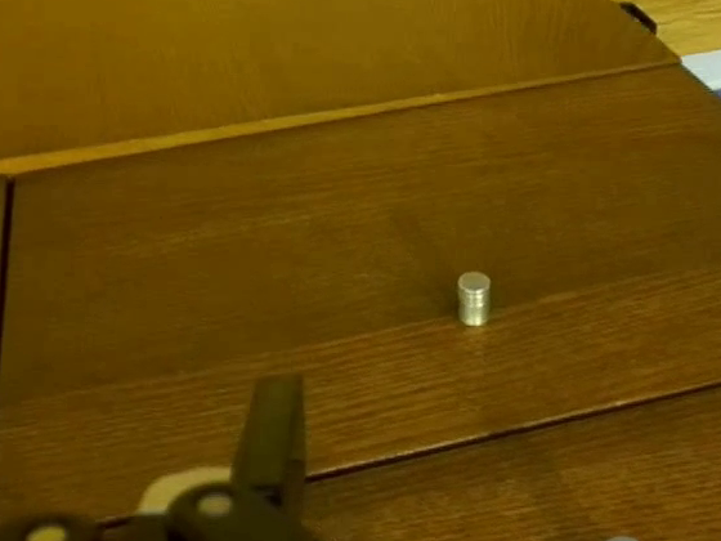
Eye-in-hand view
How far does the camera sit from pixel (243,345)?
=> Maybe 34.9 cm.
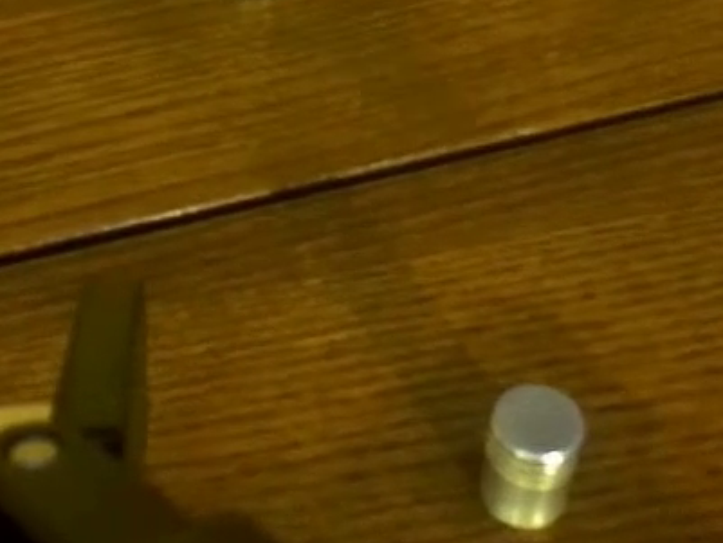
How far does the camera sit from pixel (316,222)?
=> Maybe 21.6 cm.
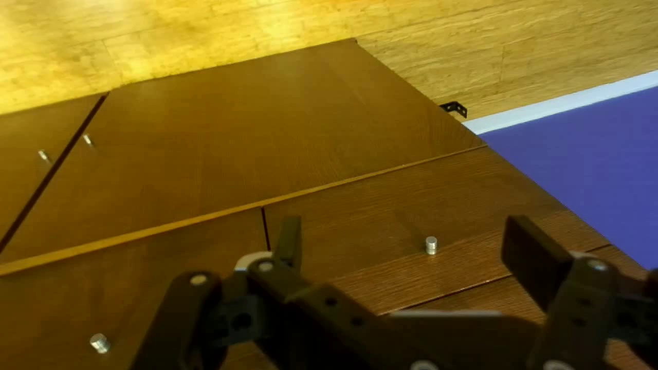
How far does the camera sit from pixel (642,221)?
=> Maybe 109.7 cm.
